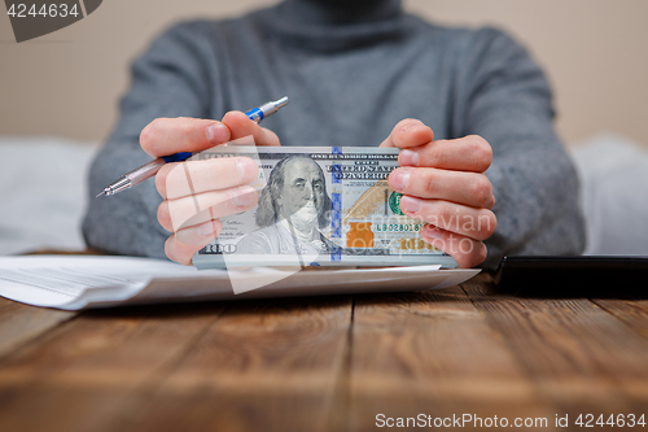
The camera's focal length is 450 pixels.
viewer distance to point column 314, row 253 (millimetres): 283
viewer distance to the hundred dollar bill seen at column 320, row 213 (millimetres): 286
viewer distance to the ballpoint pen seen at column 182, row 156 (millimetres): 278
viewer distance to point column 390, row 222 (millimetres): 286
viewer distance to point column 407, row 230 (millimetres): 285
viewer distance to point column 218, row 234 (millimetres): 283
